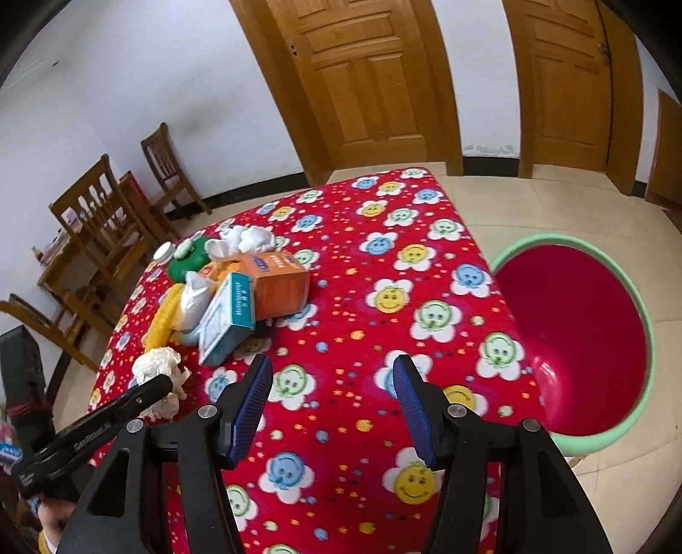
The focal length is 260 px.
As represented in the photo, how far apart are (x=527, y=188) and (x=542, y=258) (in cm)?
126.3

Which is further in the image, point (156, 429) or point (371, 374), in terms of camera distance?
point (371, 374)

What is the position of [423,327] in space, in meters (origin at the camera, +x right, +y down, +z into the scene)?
(0.067, 0.027, 0.193)

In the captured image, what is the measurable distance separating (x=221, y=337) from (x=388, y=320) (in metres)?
0.13

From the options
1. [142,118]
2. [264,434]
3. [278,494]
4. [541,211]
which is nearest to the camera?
[278,494]

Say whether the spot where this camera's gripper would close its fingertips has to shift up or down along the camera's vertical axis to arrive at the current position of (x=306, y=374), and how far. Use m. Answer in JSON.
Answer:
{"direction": "down", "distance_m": 0.028}

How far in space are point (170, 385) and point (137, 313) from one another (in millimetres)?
265

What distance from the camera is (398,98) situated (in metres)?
1.20

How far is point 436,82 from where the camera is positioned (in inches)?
36.46

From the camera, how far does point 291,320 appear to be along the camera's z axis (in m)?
0.24

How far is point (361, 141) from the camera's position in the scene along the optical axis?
1502 millimetres

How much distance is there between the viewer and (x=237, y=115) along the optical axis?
132.0cm

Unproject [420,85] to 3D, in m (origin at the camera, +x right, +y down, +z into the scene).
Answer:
(0.479, -1.158, 1.086)

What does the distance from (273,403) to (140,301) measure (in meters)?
0.36

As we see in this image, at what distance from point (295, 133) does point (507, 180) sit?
1.27 meters

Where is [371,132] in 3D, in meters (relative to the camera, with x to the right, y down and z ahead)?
(0.224, -1.005, 1.435)

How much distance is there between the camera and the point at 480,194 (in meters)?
1.15

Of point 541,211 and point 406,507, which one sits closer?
point 406,507

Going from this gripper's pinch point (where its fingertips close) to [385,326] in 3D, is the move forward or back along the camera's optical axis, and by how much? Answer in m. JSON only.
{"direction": "forward", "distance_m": 0.075}

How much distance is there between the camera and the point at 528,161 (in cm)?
105.5

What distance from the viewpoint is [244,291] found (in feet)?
0.64

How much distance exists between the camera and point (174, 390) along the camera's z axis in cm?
18.6

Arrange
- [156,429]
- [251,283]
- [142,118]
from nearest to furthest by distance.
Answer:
[156,429] → [251,283] → [142,118]

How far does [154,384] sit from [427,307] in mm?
230

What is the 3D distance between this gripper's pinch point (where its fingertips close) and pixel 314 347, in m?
0.09

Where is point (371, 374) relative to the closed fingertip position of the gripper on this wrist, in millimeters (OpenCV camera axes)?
(25, 23, 54)

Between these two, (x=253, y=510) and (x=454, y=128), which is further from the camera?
(x=454, y=128)
